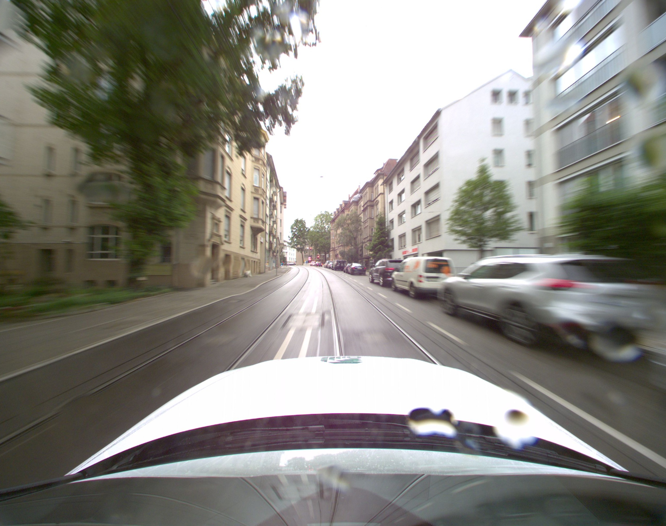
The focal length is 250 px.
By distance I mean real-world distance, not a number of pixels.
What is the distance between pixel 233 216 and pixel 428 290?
1813 centimetres

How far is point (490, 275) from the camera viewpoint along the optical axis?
5.83 m

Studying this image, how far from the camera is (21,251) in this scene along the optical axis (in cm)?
1573

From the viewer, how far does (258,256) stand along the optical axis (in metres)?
30.2

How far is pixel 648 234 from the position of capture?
7092 millimetres

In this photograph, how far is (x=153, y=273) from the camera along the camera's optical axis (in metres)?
16.1

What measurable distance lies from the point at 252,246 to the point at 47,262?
1515 cm

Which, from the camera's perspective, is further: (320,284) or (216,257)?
(216,257)

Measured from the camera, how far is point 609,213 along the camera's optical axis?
6.82 metres

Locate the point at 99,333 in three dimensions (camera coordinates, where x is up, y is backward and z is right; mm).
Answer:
(-1649, -5765, -5500)

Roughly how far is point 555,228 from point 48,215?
27.1 m

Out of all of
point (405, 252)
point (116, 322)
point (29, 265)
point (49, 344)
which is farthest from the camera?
point (405, 252)

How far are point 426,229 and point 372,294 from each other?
51.7 ft

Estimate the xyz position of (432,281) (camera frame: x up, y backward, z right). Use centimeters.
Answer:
(-83, -1026, 389)

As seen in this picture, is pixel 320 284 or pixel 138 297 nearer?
pixel 138 297

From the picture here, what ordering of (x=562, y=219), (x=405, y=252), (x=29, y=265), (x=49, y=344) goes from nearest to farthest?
(x=49, y=344) < (x=562, y=219) < (x=29, y=265) < (x=405, y=252)

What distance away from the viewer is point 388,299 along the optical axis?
10364 mm

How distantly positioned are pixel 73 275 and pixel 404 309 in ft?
67.3

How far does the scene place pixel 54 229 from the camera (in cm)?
1601

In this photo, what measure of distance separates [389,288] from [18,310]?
1576 centimetres

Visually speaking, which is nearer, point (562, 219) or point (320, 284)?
point (562, 219)

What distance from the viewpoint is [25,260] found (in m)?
15.7

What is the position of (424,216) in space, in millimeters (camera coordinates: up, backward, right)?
(4493, -25399, 8798)
